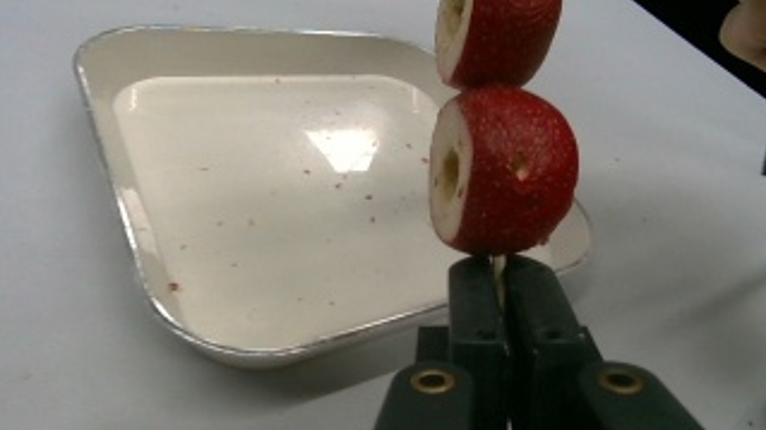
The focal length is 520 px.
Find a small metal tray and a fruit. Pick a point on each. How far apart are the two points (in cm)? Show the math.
Small metal tray: pixel (262, 126), depth: about 20.0 cm
Fruit: pixel (503, 162), depth: about 8.6 cm
Gap across the image: about 8.7 cm
Depth gap = 20.0 - 8.6 = 11.4 cm
Straight-line distance = sqrt(gap across the image^2 + depth gap^2) = sqrt(8.7^2 + 11.4^2) = 14.3 cm
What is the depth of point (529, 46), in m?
0.10
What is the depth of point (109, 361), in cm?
12.7
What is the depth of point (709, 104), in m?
0.38
